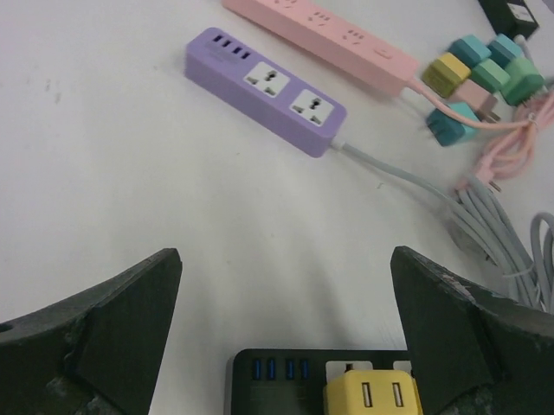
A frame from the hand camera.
In meters, how far is the plug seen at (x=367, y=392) from the fingertips along x, y and z, given camera axes x right, y down, z forward? Positive values mean it lies in that axis's positive direction from the fingertips. (0.043, 0.079, 0.049)
